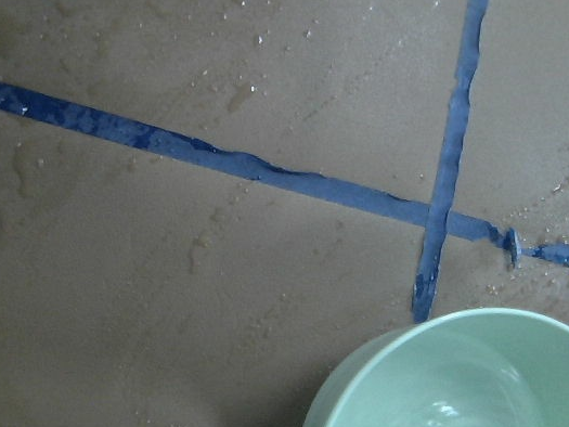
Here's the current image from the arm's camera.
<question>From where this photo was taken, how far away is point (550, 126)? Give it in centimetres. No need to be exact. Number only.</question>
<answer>23</answer>
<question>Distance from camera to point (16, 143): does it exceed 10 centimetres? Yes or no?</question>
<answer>Yes</answer>
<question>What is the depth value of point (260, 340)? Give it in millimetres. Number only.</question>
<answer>194</answer>
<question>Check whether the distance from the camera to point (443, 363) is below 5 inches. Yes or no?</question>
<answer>No</answer>
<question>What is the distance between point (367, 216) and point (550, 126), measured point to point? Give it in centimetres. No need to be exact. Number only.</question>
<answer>10</answer>
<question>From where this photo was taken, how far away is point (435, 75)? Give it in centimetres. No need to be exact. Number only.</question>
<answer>22</answer>
